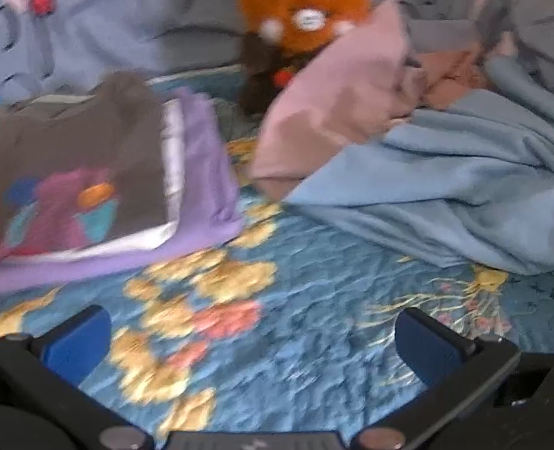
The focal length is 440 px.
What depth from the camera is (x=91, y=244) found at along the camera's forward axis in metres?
0.337

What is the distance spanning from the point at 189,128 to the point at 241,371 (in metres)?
0.278

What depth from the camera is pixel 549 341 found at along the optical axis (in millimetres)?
298

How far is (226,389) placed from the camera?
0.291 metres

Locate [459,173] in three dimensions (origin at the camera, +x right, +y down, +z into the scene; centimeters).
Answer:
(16.9, -4.6, 38.1)

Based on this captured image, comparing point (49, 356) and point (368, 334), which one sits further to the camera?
point (368, 334)

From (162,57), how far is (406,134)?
0.371 meters

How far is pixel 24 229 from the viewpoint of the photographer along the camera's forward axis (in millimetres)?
329

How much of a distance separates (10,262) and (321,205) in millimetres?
285

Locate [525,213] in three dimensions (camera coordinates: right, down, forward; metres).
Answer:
(0.210, -0.007, 0.328)

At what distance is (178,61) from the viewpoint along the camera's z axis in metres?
0.594

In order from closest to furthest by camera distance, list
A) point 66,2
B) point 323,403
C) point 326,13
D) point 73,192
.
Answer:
point 323,403 → point 73,192 → point 326,13 → point 66,2

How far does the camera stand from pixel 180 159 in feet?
1.419

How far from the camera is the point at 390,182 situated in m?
0.390

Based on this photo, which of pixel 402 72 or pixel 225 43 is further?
pixel 225 43

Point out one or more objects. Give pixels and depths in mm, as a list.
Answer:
- red panda plush (308,3): 430 mm
- blue floral quilt (248,289): 354 mm
- crumpled light blue garment (480,182): 381 mm

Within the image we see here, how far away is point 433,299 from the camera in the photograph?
33.5cm

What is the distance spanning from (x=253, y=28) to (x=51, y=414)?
19.28 inches
